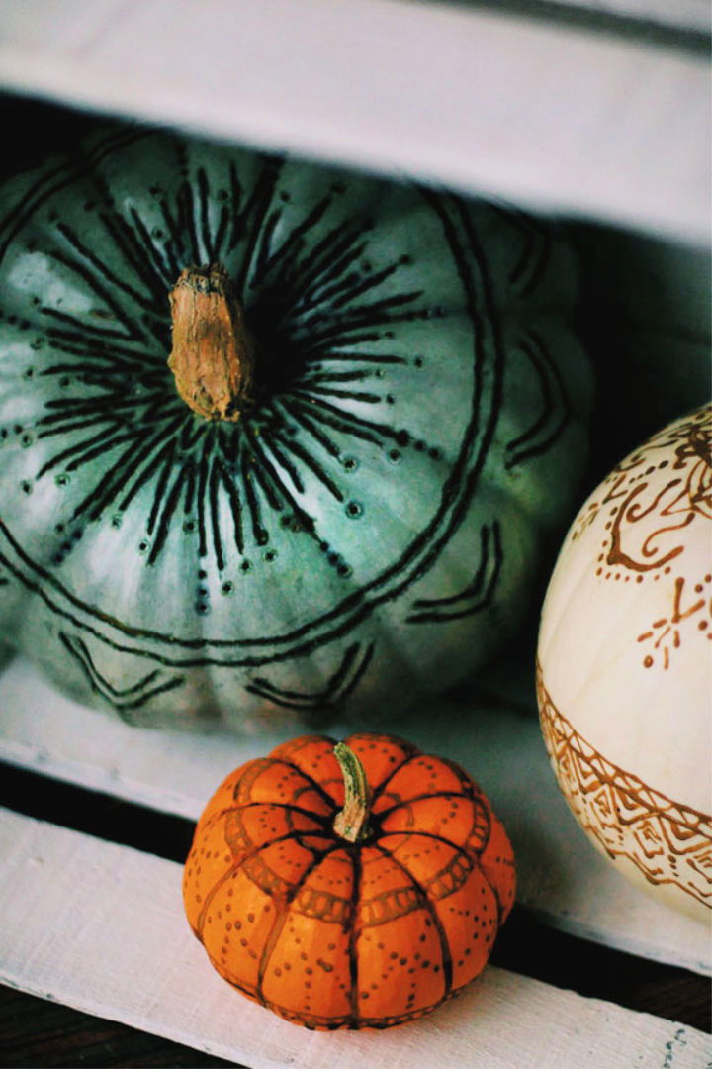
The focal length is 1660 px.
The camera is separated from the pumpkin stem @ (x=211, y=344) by 46.5 centimeters.
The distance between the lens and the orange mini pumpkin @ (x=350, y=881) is 44.5 centimeters.
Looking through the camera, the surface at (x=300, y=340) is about 49.7 centimeters away.
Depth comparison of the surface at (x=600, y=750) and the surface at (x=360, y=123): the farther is the surface at (x=600, y=750).
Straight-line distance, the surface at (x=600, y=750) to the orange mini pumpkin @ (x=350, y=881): 7.6 centimeters.
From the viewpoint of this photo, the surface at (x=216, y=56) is 32.8 centimeters away.
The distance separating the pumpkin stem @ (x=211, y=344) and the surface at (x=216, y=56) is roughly 14.4 centimeters.
